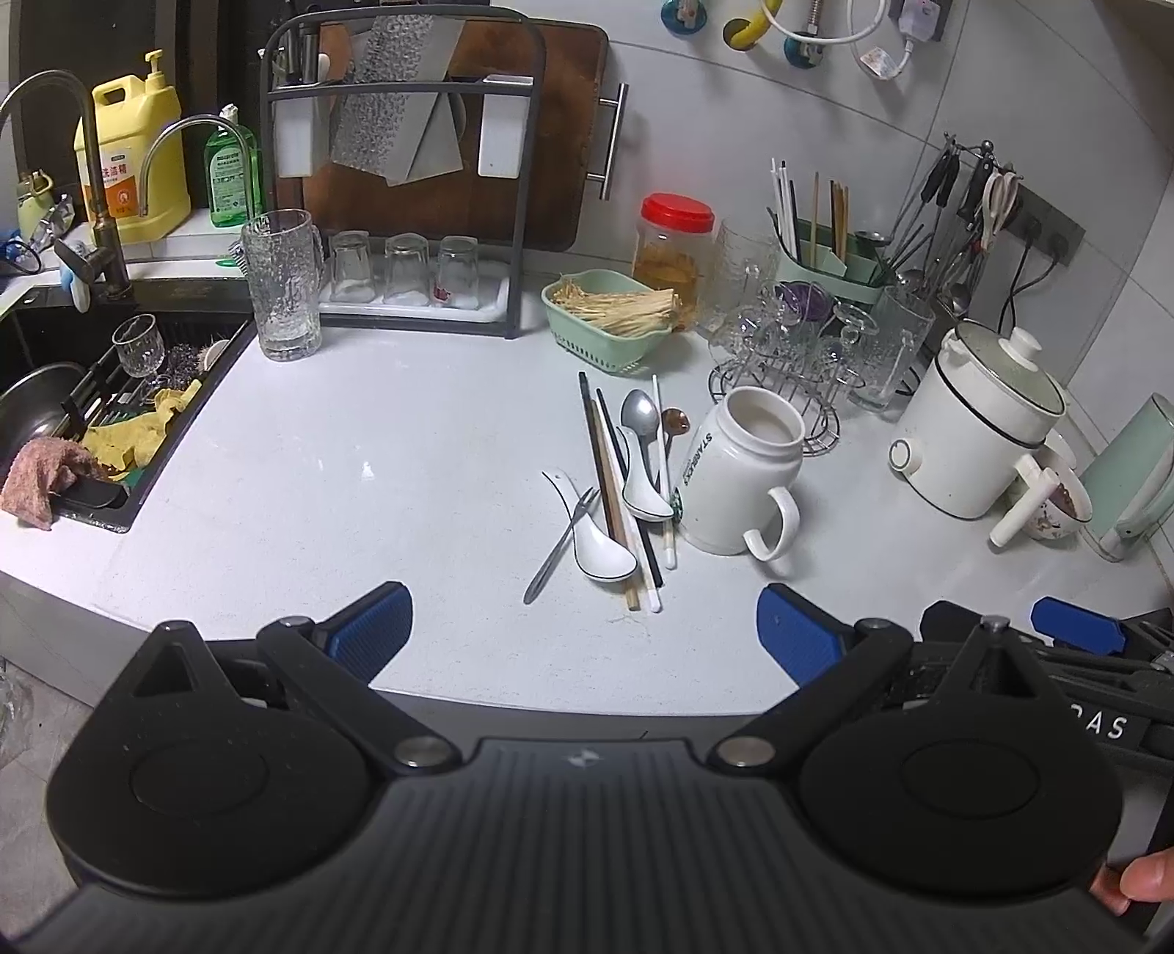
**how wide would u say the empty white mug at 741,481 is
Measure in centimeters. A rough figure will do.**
approx. 9 centimeters

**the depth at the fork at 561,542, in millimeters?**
approx. 439 millimeters

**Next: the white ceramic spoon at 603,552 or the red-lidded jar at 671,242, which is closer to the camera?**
the white ceramic spoon

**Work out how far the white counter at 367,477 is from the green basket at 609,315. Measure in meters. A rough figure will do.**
approx. 0.32 meters

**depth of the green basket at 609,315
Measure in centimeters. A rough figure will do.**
approx. 60 centimeters

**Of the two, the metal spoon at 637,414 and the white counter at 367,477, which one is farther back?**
the metal spoon

